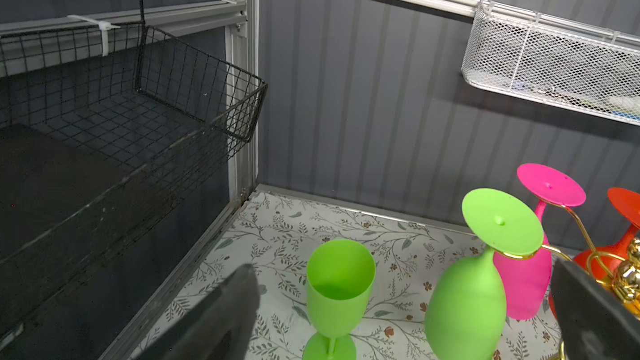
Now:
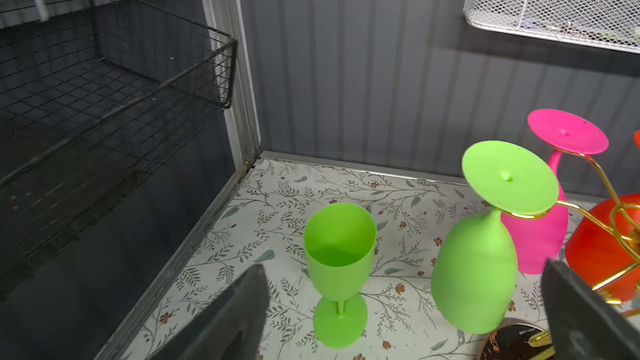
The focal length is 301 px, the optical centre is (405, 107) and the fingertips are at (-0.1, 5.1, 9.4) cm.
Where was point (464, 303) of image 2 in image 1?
[456, 341]
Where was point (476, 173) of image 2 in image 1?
[473, 216]
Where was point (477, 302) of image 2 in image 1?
[469, 341]
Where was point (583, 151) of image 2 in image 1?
[564, 203]
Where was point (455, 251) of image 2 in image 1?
[450, 290]
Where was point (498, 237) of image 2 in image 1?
[490, 277]
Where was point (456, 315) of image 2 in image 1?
[448, 353]
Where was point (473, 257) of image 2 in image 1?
[467, 295]
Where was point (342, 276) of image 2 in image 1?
[341, 311]
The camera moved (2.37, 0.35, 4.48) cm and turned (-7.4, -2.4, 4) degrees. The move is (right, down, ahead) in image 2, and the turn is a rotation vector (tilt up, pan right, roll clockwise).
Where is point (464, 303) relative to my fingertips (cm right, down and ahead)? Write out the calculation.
Match in image 1: (456, 341)
Lens distortion: small, but non-square pixels can throw off triangulation
Depth by eye ≈ 28.5 cm
Right of the camera ≈ 5.5 cm
Down from the camera ≈ 17.3 cm
Offset = (right, down, depth) − fingertips = (5.5, 17.3, 28.5) − (-0.1, 5.1, 9.4) = (5.6, 12.2, 19.1) cm
Would the fingertips close on that exact spot? no
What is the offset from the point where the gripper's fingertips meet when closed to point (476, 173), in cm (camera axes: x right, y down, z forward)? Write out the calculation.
Match in image 1: (473, 216)
Lens distortion: small, but non-square pixels can throw off triangulation
Depth by eye ≈ 24.2 cm
Right of the camera ≈ 5.7 cm
Down from the camera ≈ 5.0 cm
Offset = (right, down, depth) − fingertips = (5.7, 5.0, 24.2) − (-0.1, 5.1, 9.4) = (5.8, -0.1, 14.8) cm
Would the fingertips close on that exact spot? no
